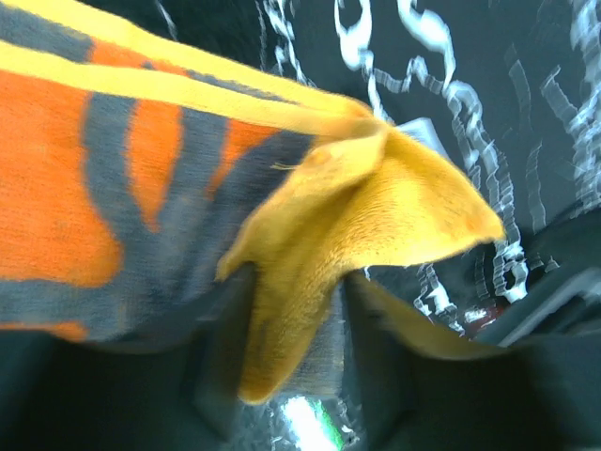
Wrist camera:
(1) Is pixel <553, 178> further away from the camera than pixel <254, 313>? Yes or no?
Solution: Yes.
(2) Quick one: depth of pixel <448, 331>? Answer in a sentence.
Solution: The range from the camera to pixel <448, 331> is 0.085 m.
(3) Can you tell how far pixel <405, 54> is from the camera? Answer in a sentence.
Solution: In camera coordinates, pixel <405, 54> has a depth of 0.179 m.
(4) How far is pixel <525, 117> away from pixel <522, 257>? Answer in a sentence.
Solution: Pixel <525, 117> and pixel <522, 257> sit about 0.088 m from each other.
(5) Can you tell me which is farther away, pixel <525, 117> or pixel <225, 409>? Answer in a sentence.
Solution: Of the pair pixel <525, 117> and pixel <225, 409>, the one farther out is pixel <525, 117>.
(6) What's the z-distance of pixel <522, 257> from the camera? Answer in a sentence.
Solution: From where the picture was taken, pixel <522, 257> is about 0.236 m away.
